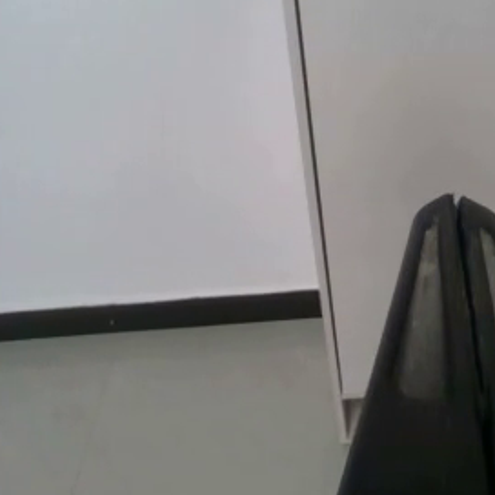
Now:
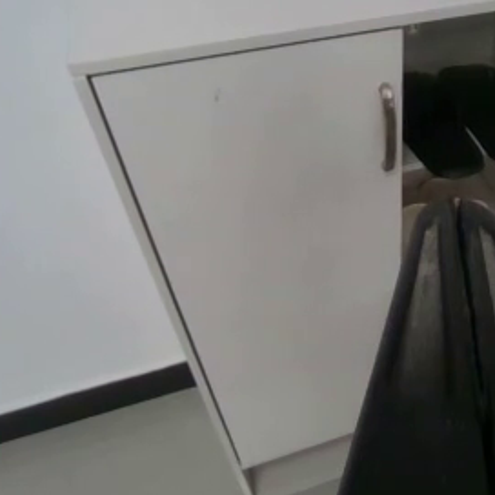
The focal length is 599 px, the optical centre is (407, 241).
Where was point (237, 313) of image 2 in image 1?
[377, 224]
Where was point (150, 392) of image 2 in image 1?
[267, 314]
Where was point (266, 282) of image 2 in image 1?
[413, 196]
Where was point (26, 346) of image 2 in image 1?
[168, 243]
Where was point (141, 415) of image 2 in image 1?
[255, 334]
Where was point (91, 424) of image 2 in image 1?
[211, 333]
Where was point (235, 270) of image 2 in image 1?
[386, 174]
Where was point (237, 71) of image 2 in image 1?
out of view
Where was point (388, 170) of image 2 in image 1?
out of view
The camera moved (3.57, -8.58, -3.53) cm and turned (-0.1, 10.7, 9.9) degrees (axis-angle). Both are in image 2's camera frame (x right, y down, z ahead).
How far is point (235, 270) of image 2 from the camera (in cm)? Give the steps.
Match in image 1: (386, 174)
Lens distortion: small
With the camera's turn undone = (386, 174) rotated by (0.1, -10.7, -9.9) degrees = (261, 186)
Parallax in y = 186 - 270 = -84 px
Pixels from centre = 186 - 241 = -55 px
Depth = (focal length * move down - pixels from centre * move ahead) / parallax = (599 * (-8.58) - (-55) * (-3.53)) / (-84) = (-5139.42 - 194.15) / (-84) = -5333.57 / (-84) = 63.5 cm
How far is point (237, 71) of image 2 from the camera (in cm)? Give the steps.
Match in image 1: out of view, so can't triangulate
Depth: about 49.3 cm
